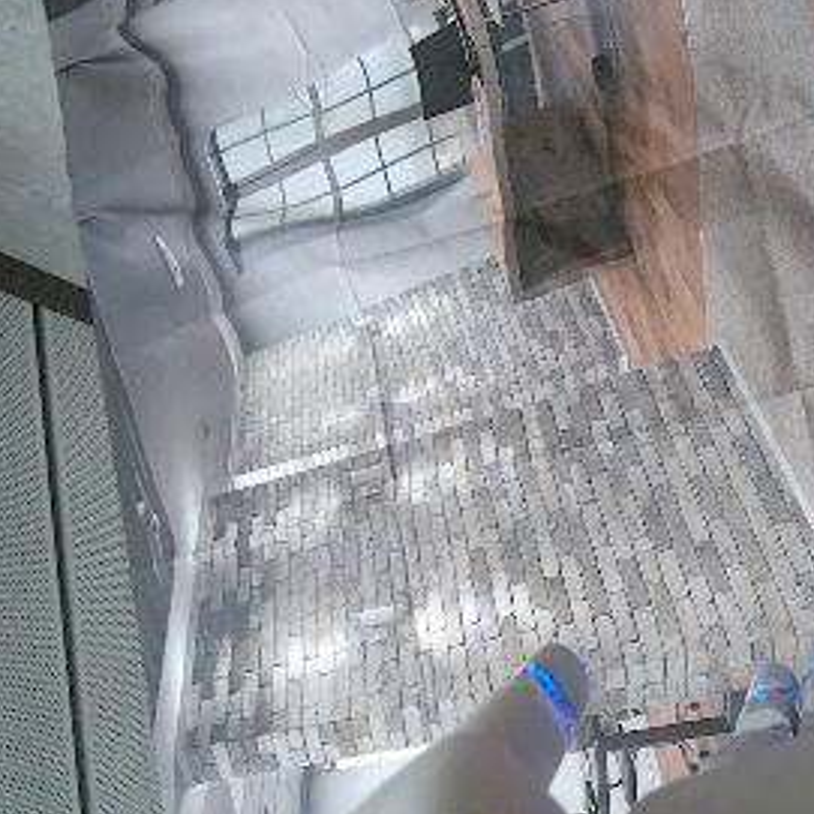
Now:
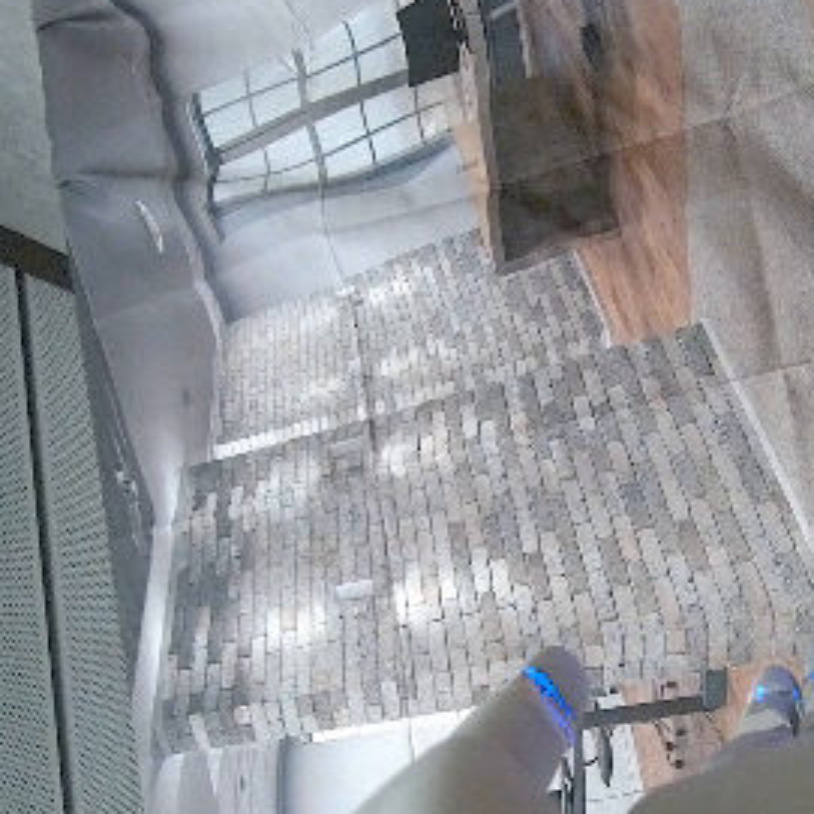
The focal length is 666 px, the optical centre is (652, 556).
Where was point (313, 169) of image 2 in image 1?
[329, 202]
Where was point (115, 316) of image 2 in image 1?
[135, 351]
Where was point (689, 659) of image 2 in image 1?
[712, 680]
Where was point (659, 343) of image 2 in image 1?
[676, 367]
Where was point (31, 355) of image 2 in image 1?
[48, 387]
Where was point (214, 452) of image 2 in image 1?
[234, 482]
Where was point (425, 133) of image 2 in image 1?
[440, 165]
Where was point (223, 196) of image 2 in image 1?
[241, 230]
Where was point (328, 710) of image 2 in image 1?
[351, 737]
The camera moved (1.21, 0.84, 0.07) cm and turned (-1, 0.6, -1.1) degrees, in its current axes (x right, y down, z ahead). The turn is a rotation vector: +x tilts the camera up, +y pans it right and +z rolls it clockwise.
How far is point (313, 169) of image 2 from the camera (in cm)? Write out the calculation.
Same point in image 1: (329, 202)
Lens distortion: small, but non-square pixels can throw off triangulation
Depth ~ 68.3 cm
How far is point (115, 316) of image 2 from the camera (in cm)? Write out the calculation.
Same point in image 1: (135, 351)
Lens distortion: small, but non-square pixels can throw off triangulation
Depth ~ 74.1 cm
